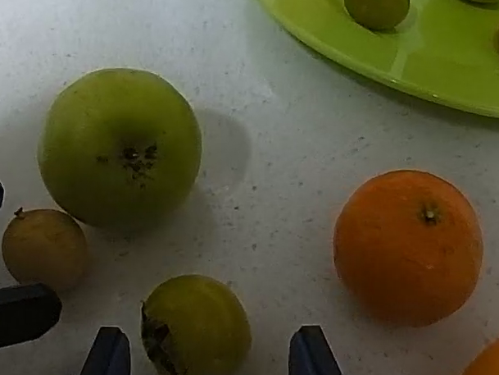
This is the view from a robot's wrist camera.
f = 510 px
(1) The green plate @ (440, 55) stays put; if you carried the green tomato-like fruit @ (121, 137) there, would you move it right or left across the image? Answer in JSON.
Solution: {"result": "right"}
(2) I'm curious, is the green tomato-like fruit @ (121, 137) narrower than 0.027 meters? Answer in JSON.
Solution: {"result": false}
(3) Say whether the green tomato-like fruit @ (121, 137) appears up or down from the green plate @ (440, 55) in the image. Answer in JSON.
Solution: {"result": "down"}
